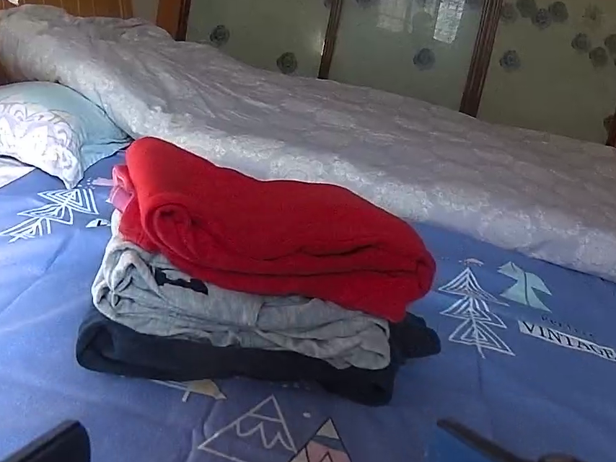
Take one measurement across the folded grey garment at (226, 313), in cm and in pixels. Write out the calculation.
Actual span ≈ 26.7 cm
Edge pixels: (99, 268), (381, 368)
Apparent span = √((381 - 99)² + (368 - 268)²) = 299 px
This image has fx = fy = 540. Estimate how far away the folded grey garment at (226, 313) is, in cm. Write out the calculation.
Distance = focal length · actual span / apparent span = 540 · 26.7 / 299 = 48.2 cm
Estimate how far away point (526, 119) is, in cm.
194.4
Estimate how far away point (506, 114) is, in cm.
195.9
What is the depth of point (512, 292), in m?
0.763
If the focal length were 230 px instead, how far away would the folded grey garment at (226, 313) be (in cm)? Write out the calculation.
Distance = focal length · actual span / apparent span = 230 · 26.7 / 299 = 20.5 cm
